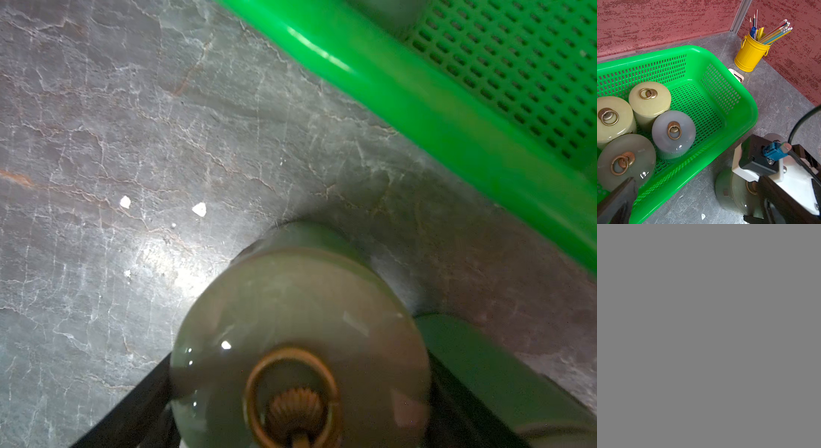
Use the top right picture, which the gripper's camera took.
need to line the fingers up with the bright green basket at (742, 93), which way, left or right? Hmm, right.
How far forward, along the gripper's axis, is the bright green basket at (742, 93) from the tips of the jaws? It's 24.4 centimetres.
